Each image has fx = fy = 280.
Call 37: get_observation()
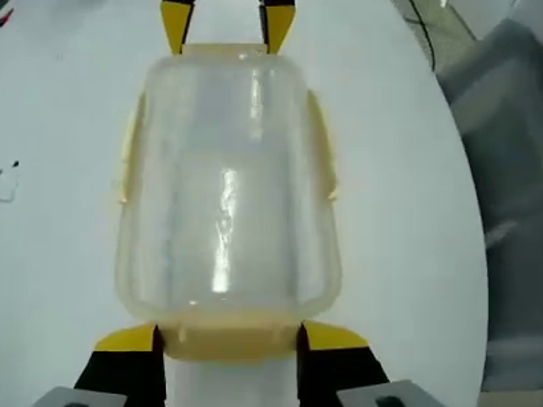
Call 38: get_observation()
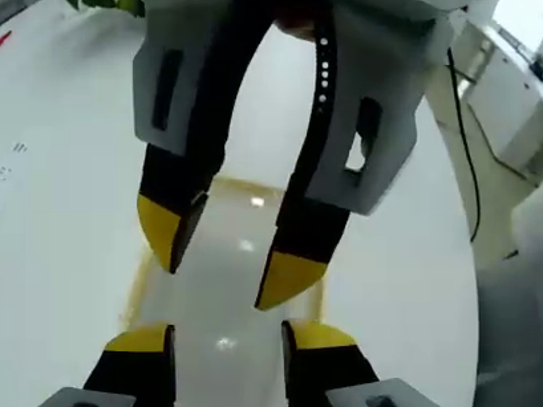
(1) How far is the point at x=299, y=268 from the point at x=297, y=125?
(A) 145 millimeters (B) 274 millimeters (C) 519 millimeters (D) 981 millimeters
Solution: B
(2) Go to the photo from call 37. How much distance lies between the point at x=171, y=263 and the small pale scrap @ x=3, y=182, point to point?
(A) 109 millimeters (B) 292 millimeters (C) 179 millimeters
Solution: B
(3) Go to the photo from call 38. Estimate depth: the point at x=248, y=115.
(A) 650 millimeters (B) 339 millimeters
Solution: B
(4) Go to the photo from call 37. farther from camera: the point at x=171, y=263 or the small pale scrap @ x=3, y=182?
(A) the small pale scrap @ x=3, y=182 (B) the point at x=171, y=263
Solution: A
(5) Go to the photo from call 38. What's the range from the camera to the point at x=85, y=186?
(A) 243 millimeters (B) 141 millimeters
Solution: A
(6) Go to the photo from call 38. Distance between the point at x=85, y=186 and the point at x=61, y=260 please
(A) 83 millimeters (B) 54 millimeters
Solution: A
